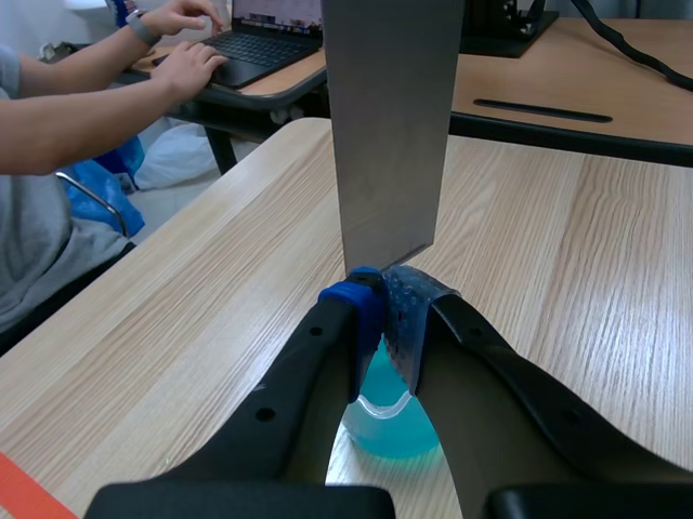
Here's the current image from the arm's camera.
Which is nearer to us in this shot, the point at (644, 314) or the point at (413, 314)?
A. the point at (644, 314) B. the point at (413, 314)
B
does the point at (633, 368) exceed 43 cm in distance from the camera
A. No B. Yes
A
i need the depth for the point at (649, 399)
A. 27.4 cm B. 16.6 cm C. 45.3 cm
A
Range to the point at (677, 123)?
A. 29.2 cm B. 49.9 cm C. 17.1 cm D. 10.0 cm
B
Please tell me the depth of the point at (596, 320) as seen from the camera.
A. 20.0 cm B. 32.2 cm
B
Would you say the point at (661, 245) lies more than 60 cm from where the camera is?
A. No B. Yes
A
